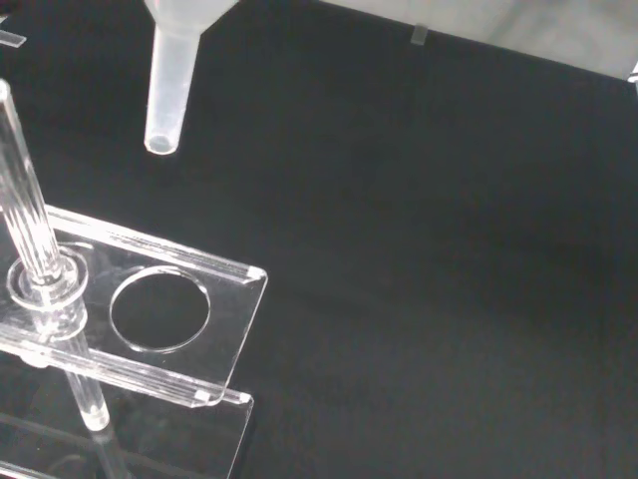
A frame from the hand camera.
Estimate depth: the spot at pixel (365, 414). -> 51.2 centimetres
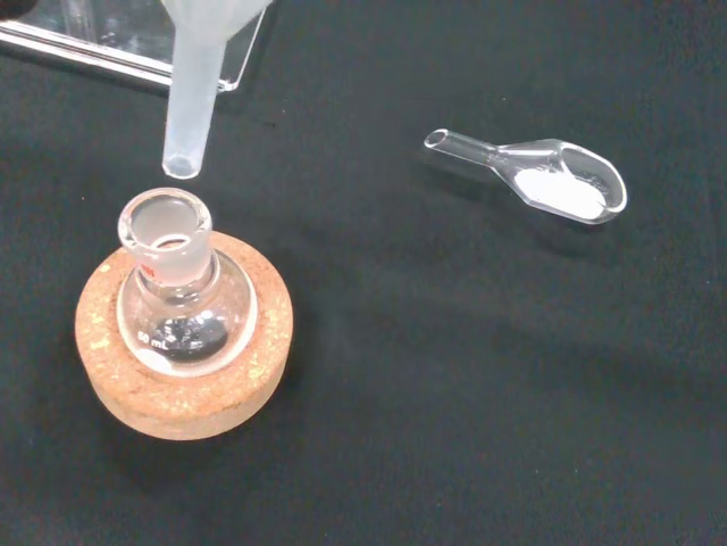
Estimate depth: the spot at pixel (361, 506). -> 32.0 centimetres
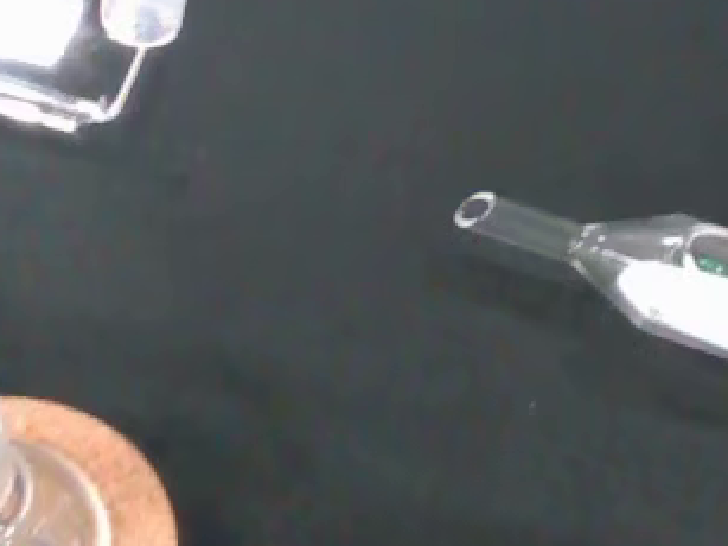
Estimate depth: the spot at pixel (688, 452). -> 46.1 centimetres
